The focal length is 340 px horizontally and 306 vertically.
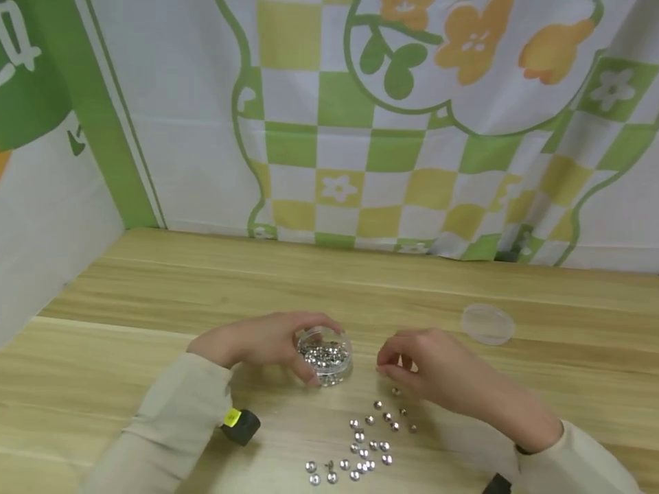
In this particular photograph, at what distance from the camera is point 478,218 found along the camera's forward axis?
0.56 meters

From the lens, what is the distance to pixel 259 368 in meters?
0.42

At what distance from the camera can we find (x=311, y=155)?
0.48 metres

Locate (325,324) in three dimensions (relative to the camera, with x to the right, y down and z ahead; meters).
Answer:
(-0.005, 0.105, 0.414)

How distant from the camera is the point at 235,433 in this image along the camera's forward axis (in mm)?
316

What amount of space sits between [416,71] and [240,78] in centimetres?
21.6

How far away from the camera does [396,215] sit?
1.872ft

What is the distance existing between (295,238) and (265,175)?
0.15 metres

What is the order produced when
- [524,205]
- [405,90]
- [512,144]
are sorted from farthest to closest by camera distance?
[524,205] → [512,144] → [405,90]

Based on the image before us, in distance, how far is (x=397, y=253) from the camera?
620mm

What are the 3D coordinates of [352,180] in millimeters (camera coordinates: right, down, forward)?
(35, -111, 509)

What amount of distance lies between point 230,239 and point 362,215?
0.25 m

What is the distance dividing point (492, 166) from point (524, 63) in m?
0.14

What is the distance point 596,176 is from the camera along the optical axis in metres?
0.49

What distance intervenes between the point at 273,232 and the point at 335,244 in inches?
4.60

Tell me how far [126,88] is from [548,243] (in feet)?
2.67

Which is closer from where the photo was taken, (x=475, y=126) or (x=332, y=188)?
(x=475, y=126)

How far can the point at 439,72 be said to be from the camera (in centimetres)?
40.6

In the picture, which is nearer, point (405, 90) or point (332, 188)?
point (405, 90)

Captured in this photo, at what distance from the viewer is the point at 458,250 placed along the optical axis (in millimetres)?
605

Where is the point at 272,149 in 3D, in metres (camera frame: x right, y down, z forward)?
(-0.082, -0.156, 0.481)

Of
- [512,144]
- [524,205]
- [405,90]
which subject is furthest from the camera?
[524,205]
